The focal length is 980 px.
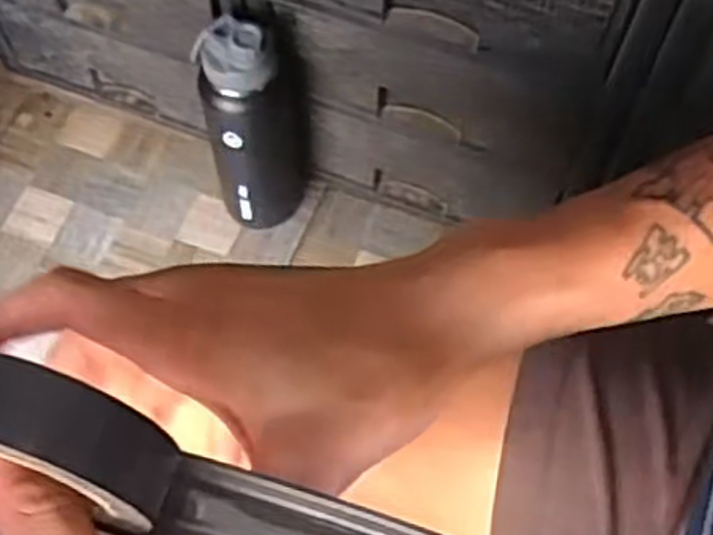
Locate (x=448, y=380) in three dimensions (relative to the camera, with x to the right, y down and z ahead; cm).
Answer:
(2.9, 3.6, 31.6)

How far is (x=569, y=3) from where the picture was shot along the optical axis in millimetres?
474

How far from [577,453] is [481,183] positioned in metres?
0.62

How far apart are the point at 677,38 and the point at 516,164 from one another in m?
0.26

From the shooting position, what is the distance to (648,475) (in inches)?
17.97

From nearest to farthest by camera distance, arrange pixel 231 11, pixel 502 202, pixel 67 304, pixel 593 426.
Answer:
pixel 67 304, pixel 593 426, pixel 231 11, pixel 502 202

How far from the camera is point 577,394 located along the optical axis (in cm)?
46.8

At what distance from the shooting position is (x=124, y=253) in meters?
1.13

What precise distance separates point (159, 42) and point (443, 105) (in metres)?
0.31

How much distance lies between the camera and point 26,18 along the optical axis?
3.608ft

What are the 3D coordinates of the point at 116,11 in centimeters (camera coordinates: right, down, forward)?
(-25.2, -26.7, 102.3)

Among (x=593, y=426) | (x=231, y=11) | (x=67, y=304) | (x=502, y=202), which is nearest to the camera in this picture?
(x=67, y=304)

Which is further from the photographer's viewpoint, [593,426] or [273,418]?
[593,426]

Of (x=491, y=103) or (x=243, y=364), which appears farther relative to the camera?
(x=491, y=103)

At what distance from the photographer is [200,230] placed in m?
1.14

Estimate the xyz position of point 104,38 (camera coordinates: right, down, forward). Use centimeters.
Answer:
(-28.2, -25.4, 108.9)

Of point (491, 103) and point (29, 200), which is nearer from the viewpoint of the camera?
point (491, 103)

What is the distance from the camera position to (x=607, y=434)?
1.521 feet

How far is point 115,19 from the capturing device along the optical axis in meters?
1.05

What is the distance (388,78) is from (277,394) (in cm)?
68.6

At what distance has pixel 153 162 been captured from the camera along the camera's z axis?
1185mm

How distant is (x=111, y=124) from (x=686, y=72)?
699 mm

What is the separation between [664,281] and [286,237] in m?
0.83
